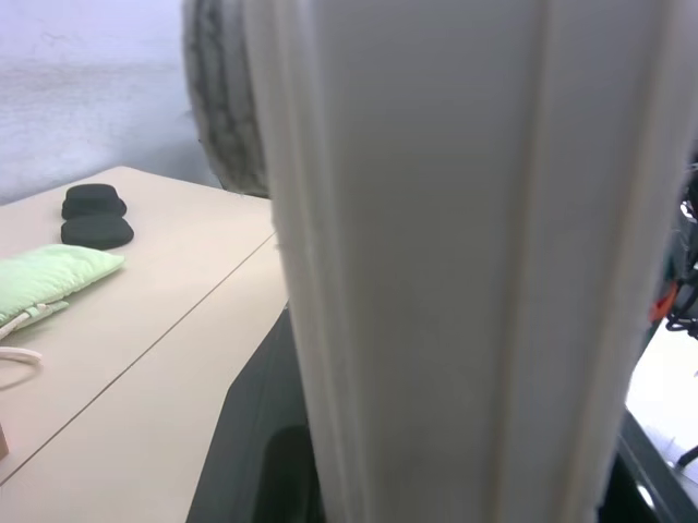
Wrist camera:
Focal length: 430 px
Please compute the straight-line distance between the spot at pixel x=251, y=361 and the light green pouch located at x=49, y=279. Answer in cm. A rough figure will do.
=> About 44 cm.
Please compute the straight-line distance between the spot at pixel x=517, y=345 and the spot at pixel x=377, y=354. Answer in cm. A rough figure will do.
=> About 2 cm.
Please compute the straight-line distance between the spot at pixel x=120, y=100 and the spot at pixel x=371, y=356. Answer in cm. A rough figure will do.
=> About 92 cm.
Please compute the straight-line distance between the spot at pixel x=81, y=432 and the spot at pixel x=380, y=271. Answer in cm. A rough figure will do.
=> About 35 cm.
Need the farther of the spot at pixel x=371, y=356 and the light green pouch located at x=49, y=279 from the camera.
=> The light green pouch located at x=49, y=279 is the farther one.
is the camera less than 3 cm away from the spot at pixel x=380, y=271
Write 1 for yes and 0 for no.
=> 0
